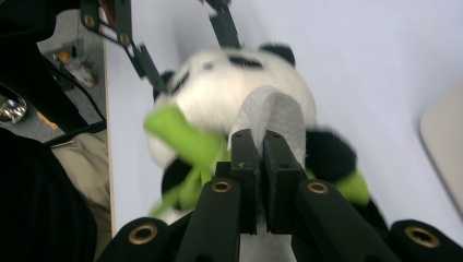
lens-to-spot at pixel 407,169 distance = 22.5 cm
estimated depth of the spot at pixel 218,218 = 5.6 cm
the spot at pixel 126,77 distance from lens = 31.0 cm
Euclidean distance the spot at pixel 218,218 to the spot at pixel 94,223 = 36.4 cm
direct distance the spot at pixel 126,77–the spot at pixel 96,50 = 119.1 cm
est. distance the spot at pixel 425,188 to the spot at pixel 407,169 = 2.0 cm
